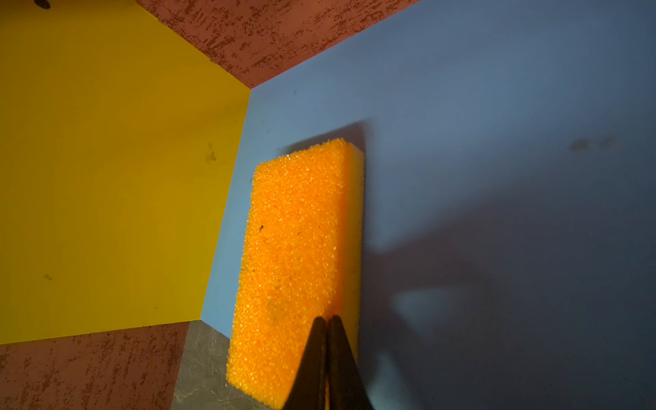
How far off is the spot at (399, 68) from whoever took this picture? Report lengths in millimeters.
129 mm
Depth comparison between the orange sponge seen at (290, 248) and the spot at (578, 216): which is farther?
the orange sponge seen at (290, 248)
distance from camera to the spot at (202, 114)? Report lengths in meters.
0.191 m
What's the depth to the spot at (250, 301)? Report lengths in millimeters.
123 mm
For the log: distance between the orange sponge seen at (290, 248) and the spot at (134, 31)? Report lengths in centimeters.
17.6 cm
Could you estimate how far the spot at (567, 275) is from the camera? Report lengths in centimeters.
7.1 cm
